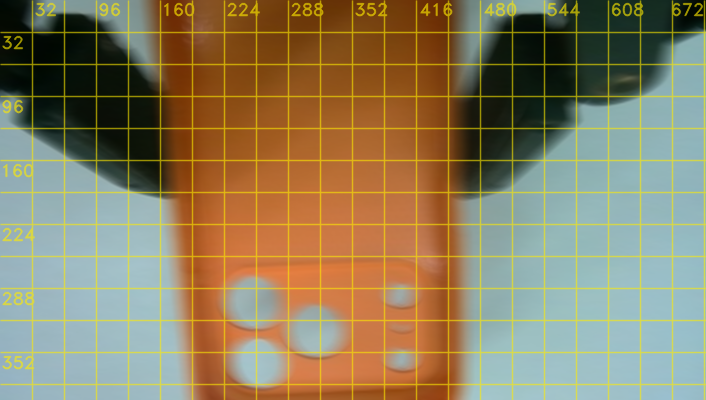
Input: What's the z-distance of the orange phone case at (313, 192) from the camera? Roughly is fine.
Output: roughly 9 cm
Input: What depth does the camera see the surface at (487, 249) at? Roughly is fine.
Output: roughly 15 cm
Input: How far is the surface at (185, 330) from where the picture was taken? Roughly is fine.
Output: roughly 9 cm
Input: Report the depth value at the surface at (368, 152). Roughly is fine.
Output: roughly 9 cm
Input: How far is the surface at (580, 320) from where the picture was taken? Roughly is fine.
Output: roughly 16 cm
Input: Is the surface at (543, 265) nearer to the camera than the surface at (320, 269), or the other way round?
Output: the surface at (320, 269)
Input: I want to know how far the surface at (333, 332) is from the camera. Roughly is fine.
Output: roughly 17 cm
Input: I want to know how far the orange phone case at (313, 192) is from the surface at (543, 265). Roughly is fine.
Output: roughly 12 cm
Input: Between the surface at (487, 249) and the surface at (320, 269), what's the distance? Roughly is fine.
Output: roughly 9 cm
